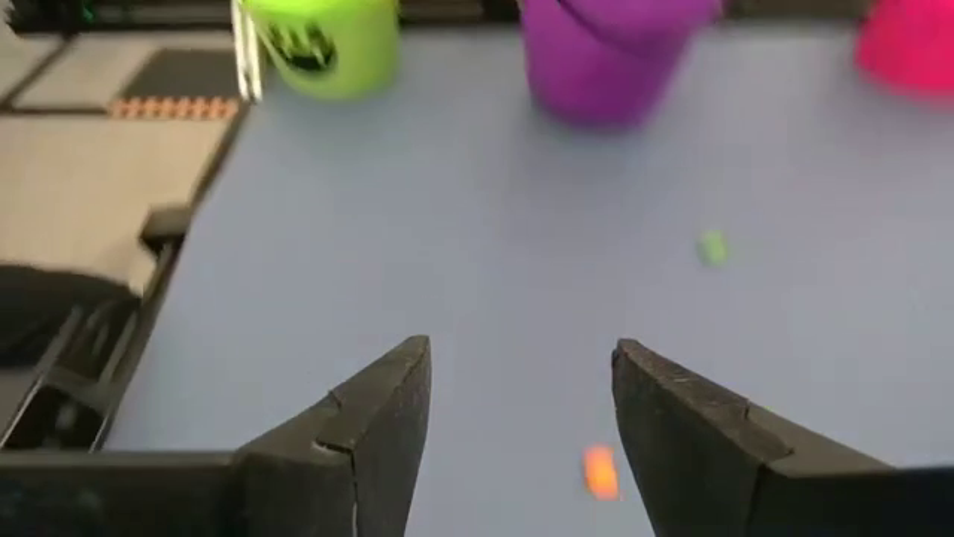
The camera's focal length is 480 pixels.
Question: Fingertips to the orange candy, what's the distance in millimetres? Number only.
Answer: 157

